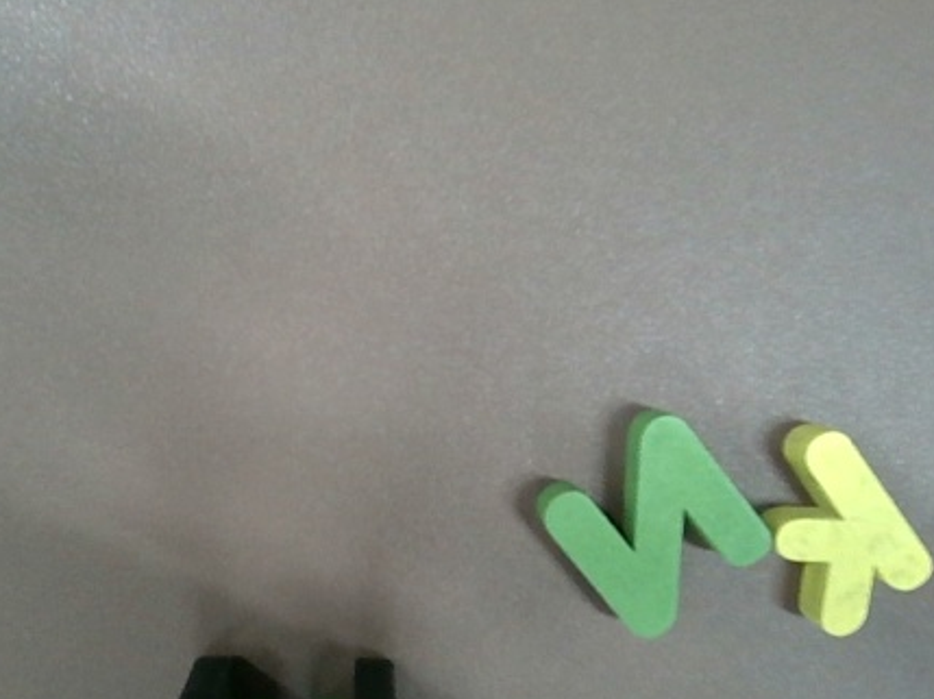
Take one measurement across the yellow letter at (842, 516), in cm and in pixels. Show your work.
Real size ≈ 2.0 cm
Edges: (784, 558), (884, 488)
Size in pixels = √((884 - 784)² + (558 - 488)²) = 122 px
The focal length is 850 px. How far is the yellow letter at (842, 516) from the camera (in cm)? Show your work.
Depth = focal length × real size / size in pixels = 850 × 2.0 / 122 = 13.9 cm
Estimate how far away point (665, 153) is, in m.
0.141
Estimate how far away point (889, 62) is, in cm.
13.9
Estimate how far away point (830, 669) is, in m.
0.157
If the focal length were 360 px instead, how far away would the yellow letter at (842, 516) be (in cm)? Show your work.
Depth = focal length × real size / size in pixels = 360 × 2.0 / 122 = 5.9 cm
